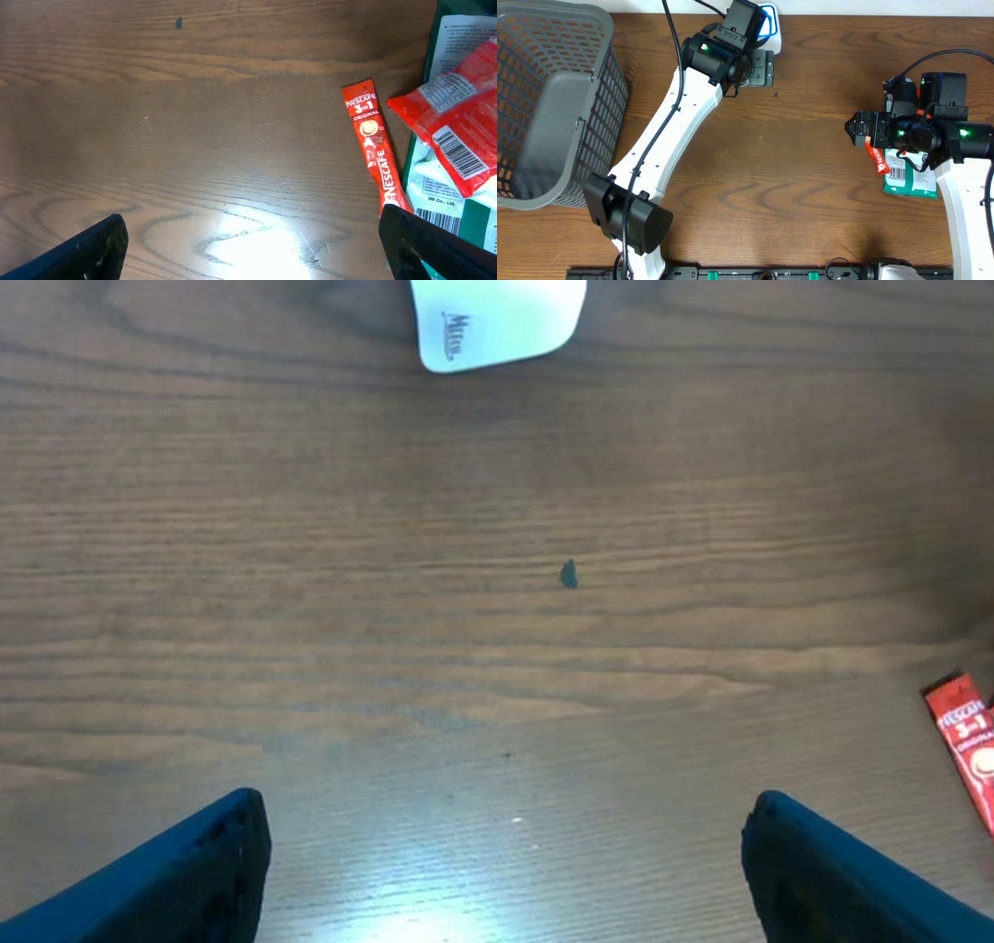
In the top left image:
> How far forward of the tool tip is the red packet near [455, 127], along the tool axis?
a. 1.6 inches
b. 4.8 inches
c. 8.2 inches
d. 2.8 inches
b
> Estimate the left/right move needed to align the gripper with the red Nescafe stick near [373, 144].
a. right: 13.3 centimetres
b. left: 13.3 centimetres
a
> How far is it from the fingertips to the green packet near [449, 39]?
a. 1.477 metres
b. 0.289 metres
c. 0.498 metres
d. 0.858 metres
b
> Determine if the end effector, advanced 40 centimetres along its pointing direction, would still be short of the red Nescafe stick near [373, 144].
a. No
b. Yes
a
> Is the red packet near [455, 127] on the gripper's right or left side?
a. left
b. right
b
